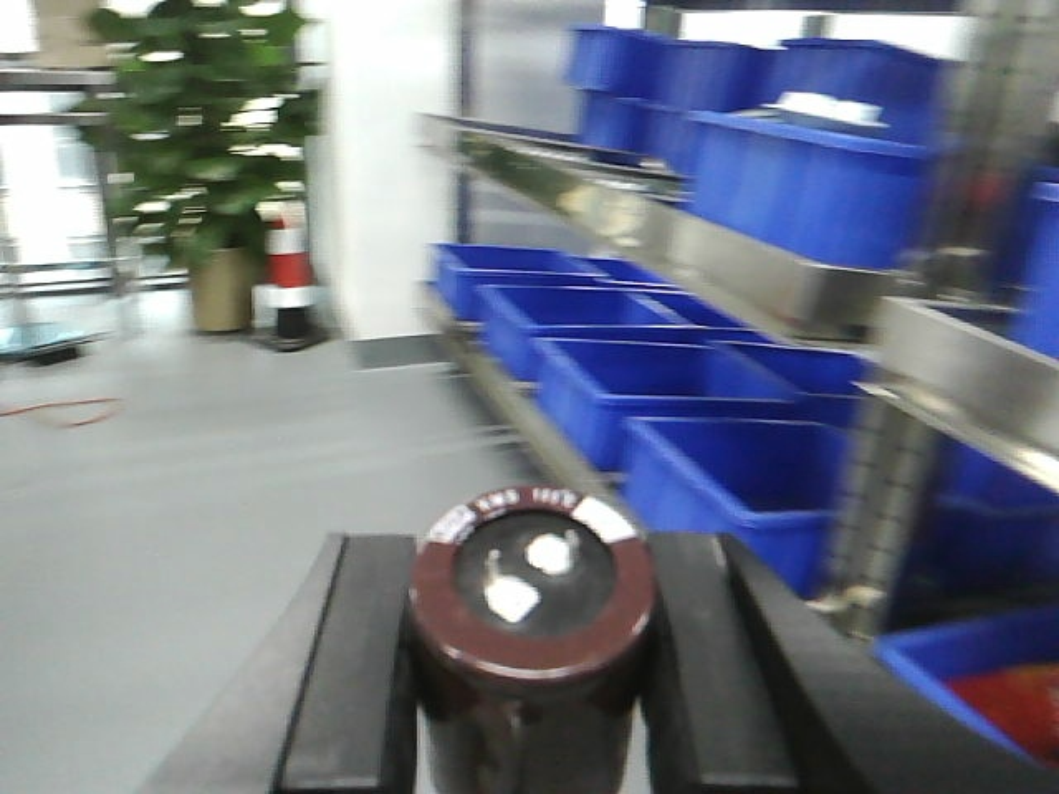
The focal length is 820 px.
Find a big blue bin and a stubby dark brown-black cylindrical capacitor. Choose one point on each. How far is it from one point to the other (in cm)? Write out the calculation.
Big blue bin: at (579, 392), depth ≈ 162.1 cm
Stubby dark brown-black cylindrical capacitor: at (531, 578), depth ≈ 10.5 cm
Difference in the image plane ≈ 10.0 cm
Depth difference = 162.1 − 10.5 = 151.6 cm
Straight-line distance = √(difference in the image plane² + depth difference²) = √(10.0² + 151.6²) = 151.9 cm
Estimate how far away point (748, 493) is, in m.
1.60
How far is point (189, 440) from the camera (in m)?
2.43
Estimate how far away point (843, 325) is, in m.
1.01
